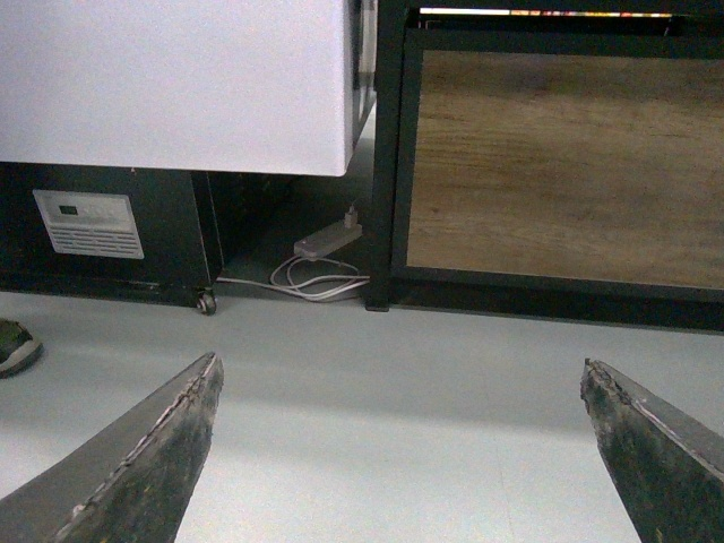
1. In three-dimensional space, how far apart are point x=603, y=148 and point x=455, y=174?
10.4 inches
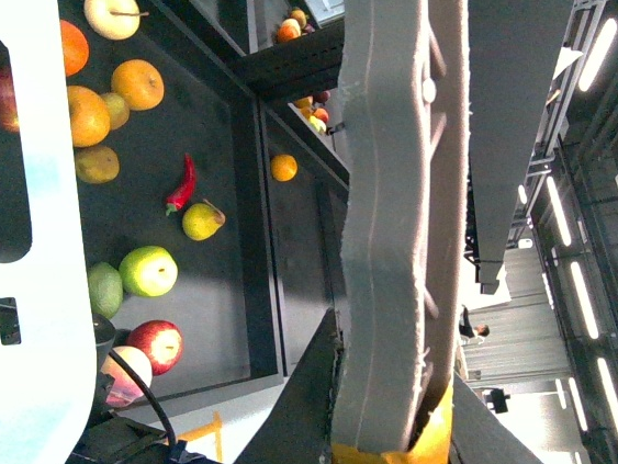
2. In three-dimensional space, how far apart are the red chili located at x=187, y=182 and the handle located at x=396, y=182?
32.1 inches
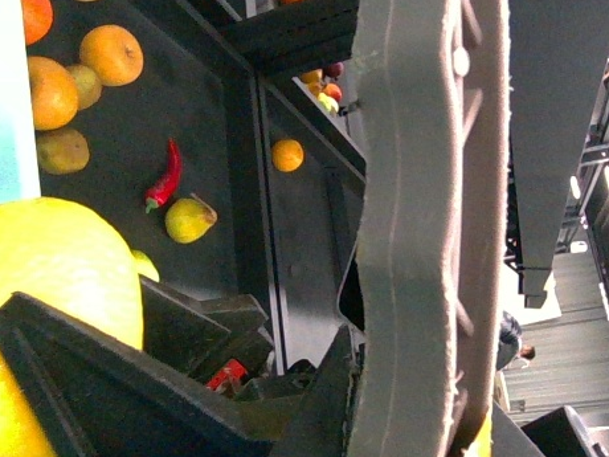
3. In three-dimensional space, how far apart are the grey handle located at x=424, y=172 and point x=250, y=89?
44.0 inches
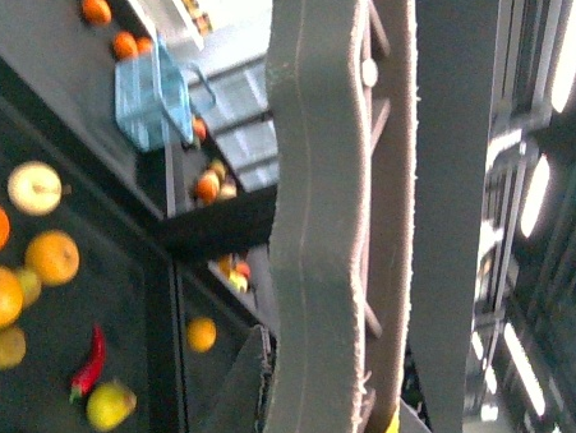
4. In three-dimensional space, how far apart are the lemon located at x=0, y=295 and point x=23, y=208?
8.3 inches
